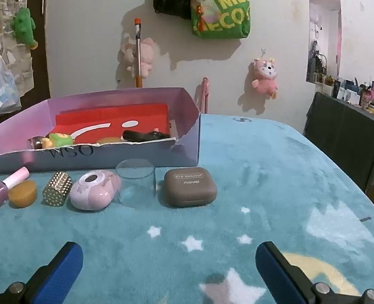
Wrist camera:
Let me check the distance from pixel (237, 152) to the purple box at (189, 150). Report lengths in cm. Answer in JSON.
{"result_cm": 9.4}

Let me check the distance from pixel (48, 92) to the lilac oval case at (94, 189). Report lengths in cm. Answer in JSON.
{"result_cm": 145.2}

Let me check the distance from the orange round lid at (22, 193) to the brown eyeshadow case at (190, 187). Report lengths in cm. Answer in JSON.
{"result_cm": 18.2}

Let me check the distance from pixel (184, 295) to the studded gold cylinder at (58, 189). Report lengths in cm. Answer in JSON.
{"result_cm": 15.4}

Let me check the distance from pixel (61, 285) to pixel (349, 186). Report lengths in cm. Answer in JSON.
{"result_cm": 34.5}

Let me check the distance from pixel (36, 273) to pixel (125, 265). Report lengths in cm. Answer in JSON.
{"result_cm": 7.9}

